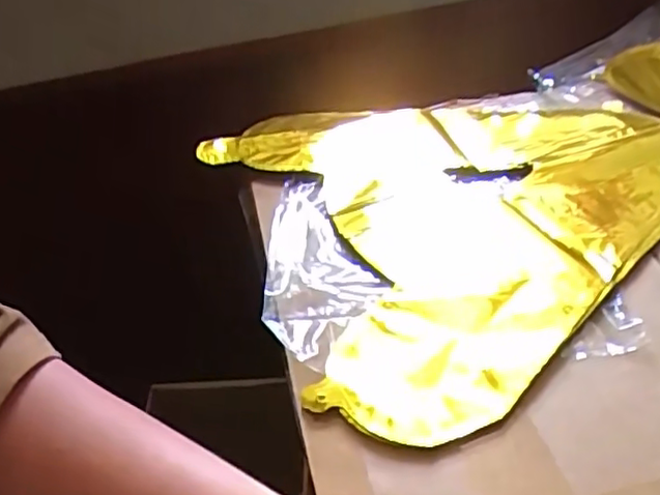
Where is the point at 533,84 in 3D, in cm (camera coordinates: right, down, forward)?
(21.3, -17.1, 69.7)

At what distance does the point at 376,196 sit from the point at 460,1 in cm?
68.1

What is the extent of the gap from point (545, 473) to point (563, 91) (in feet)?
1.493

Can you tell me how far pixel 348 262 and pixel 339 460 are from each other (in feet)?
0.538

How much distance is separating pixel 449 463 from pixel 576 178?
0.284 metres

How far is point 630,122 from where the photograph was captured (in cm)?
58.6

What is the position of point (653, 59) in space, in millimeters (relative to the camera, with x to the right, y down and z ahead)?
(341, -198, 702)

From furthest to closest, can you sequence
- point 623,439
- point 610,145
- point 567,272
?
point 610,145, point 567,272, point 623,439

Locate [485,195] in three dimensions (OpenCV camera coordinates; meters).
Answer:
(0.125, -0.042, 0.537)

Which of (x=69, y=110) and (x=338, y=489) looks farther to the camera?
(x=69, y=110)

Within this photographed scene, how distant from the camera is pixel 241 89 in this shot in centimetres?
96.9

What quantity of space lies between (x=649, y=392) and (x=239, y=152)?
42.4cm

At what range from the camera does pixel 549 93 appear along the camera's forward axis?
671 millimetres

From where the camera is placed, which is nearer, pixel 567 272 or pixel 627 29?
pixel 567 272

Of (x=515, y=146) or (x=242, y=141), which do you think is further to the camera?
(x=242, y=141)

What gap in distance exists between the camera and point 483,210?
0.524 metres

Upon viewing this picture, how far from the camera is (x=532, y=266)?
17.46 inches

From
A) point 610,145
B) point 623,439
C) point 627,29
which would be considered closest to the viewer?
point 623,439

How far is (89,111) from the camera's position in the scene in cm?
92.3

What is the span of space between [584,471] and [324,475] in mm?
131

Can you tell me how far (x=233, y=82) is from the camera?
933 millimetres

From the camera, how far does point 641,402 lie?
357 millimetres

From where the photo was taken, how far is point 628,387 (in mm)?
365
